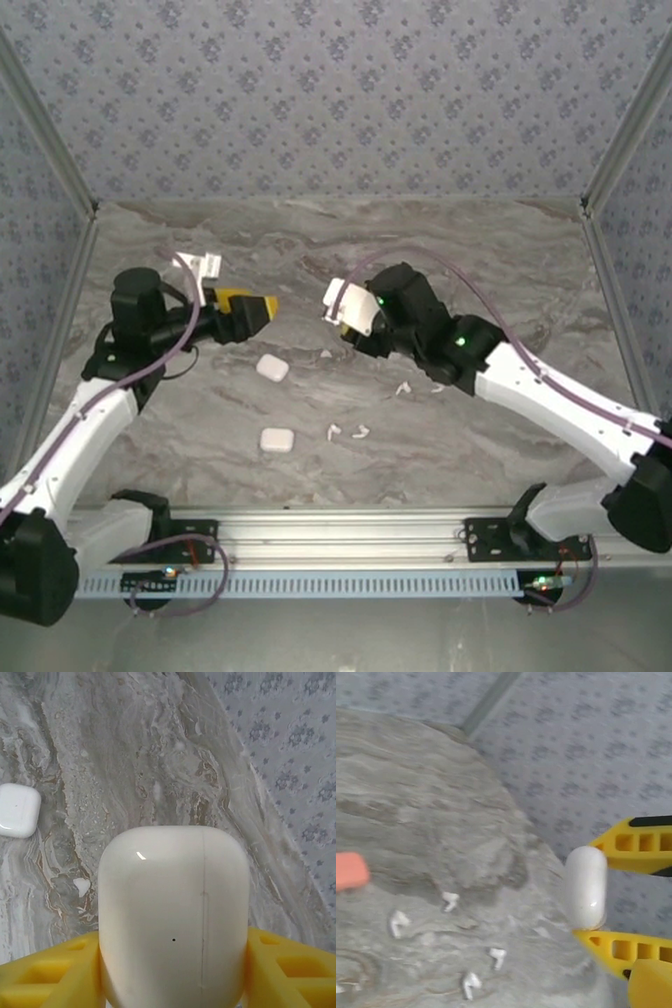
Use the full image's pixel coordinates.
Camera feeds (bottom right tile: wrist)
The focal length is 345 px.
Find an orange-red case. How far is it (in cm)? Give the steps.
Location: (341, 870)
Endpoints: (339, 853), (343, 890)
Apparent span = √((343 - 339)² + (890 - 853)²) = 37 px
Actual span ≈ 4.1 cm
Depth = focal length · actual span / apparent span = 345 · 4.1 / 37 = 38.2 cm
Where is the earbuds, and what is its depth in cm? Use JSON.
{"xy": [450, 900], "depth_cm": 48.4}
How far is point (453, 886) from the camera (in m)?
0.507
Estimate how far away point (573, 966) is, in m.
0.580
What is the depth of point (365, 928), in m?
0.374
